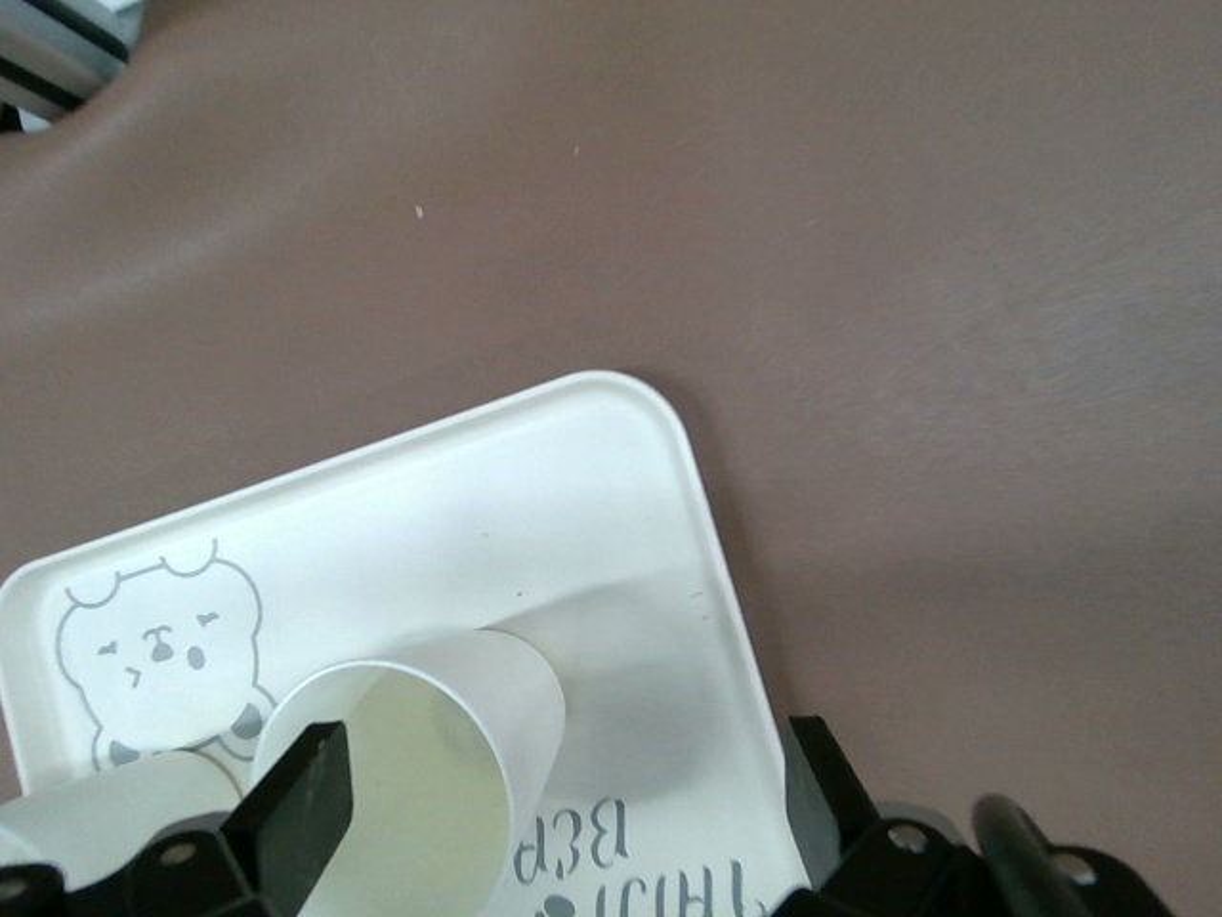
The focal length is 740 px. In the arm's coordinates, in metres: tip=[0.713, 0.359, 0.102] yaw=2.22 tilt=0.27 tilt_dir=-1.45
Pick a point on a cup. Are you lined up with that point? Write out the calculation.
Cup: pixel (86, 826)
Where the gripper would land: (649, 635)
Gap right in the image ≈ -0.171 m
Gap up in the image ≈ -0.053 m
Image right, in the arm's axes = (cos(yaw), sin(yaw)) = (cos(2.22), sin(2.22)) = (-0.605, 0.797)
Image up, in the arm's axes = (-sin(yaw), cos(yaw)) = (-0.797, -0.605)
Move = gap right × image right + gap up × image up = -0.171 × (-0.605, 0.797) + (-0.053) × (-0.797, -0.605) = (0.146, -0.104) m
Goal = tip + move = (0.713, 0.359) + (0.146, -0.104) = (0.859, 0.255) m
Distance to move = √(0.146² + (-0.104)²) = 0.179 m
Lined up (within 0.02 m)? 0.179 ≥ 0.02, so no
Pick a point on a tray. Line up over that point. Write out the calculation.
Tray: pixel (541, 514)
Where the gripper would land: (649, 635)
Gap right in the image ≈ -0.039 m
Gap up in the image ≈ 0.042 m
Image right, in the arm's axes = (cos(yaw), sin(yaw)) = (cos(2.22), sin(2.22)) = (-0.605, 0.797)
Image up, in the arm's axes = (-sin(yaw), cos(yaw)) = (-0.797, -0.605)
Move = gap right × image right + gap up × image up = -0.039 × (-0.605, 0.797) + 0.042 × (-0.797, -0.605) = (-0.010, -0.056) m
Goal = tip + move = (0.713, 0.359) + (-0.010, -0.056) = (0.703, 0.303) m
Distance to move = √((-0.010)² + (-0.056)²) = 0.057 m
Lined up already (within 0.02 m)? 0.057 ≥ 0.02, so no
